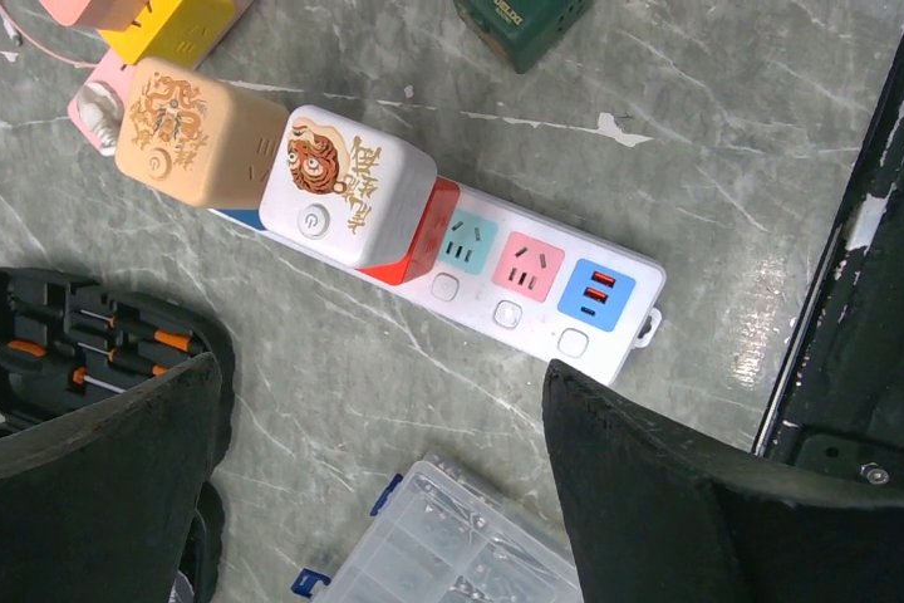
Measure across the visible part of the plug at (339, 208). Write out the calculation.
Real size: about 5.5 cm
Endpoints: (321, 255), (371, 129)
Size in pixels = sqrt((371 - 321)^2 + (255 - 129)^2) = 136 px
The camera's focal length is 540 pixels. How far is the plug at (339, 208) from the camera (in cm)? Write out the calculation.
Distance from the camera = focal length * real size / size in pixels = 540 * 5.5 / 136 = 21.8 cm
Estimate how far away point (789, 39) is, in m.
0.284
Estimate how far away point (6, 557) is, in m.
0.068
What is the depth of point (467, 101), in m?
0.343
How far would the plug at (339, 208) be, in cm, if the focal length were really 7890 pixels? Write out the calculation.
Distance from the camera = focal length * real size / size in pixels = 7890 * 5.5 / 136 = 319.1 cm
